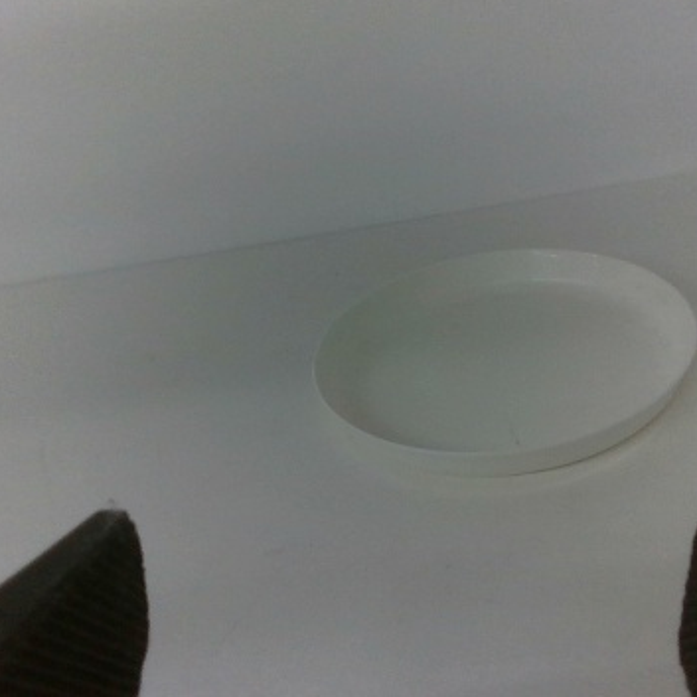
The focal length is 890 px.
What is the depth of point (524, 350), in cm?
45.4
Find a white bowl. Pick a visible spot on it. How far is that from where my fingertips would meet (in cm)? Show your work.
Where the fingertips would meet: pixel (409, 586), depth ≈ 11.9 cm
White bowl: pixel (504, 358), depth ≈ 45.0 cm
Ahead = object depth - fingertip depth = 45.0 - 11.9 = 33.1 cm
Right of the fingertips ≈ 6.9 cm
Down from the fingertips ≈ -2.6 cm
Straight-line distance = √(ahead² + right² + down²) = √(33.1² + 6.9² + (-2.6)²) = 33.9 cm
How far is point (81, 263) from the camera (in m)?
0.649
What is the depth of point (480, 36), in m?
0.561
